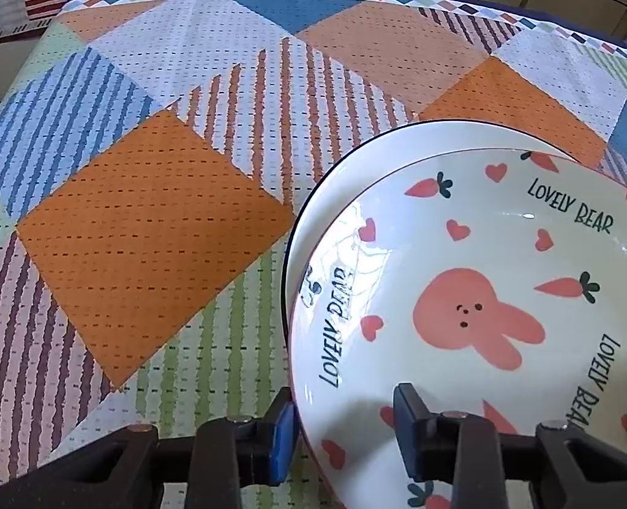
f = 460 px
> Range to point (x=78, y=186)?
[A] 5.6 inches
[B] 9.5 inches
B
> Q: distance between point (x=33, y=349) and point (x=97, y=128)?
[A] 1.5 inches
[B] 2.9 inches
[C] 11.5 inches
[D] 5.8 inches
D
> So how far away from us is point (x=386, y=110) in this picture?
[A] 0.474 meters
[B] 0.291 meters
B
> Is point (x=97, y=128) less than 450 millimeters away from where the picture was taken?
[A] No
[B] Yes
B
